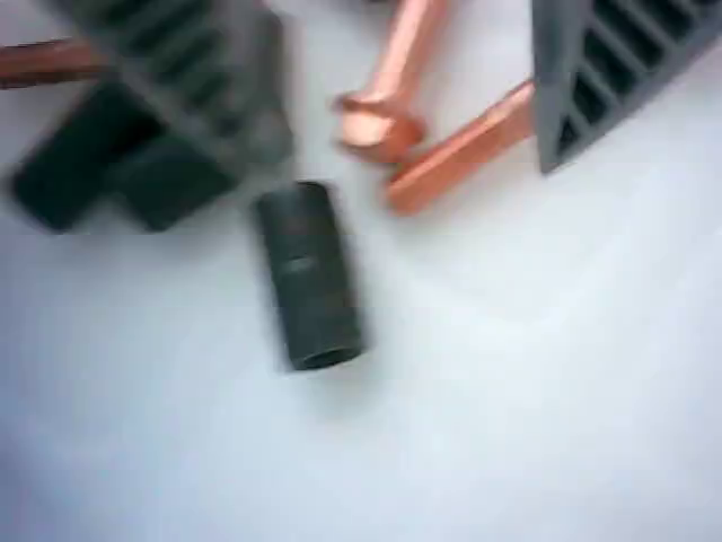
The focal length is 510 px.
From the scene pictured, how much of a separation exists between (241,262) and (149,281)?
0.114 feet

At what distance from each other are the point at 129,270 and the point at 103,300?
0.015 m

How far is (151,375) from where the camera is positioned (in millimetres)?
203

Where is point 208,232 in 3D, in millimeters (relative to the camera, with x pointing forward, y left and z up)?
(191, 52, 12)

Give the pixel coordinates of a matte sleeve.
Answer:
(309, 277)

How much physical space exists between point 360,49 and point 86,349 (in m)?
0.150

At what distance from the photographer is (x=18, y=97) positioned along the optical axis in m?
0.171

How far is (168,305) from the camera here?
196 mm

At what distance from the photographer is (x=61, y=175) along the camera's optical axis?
167mm

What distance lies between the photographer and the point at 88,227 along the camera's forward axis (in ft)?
0.603

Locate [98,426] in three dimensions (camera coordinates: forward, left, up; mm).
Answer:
(204, 99, -64)

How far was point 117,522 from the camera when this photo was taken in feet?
0.705

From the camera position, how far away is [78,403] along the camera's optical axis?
20.1 cm

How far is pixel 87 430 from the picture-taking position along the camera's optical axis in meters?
0.204

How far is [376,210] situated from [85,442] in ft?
0.483
